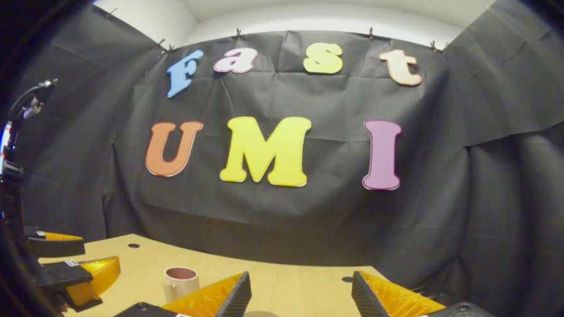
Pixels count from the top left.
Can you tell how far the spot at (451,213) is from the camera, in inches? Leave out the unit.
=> 20.8
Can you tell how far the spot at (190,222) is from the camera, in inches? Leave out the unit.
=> 31.2
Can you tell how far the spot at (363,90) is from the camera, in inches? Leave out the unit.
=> 32.9
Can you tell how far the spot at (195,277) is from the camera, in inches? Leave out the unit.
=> 13.2
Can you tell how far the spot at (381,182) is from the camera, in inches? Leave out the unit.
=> 26.4
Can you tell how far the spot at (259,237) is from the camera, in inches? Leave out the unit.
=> 29.1
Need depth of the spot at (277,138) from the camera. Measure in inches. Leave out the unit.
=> 32.8
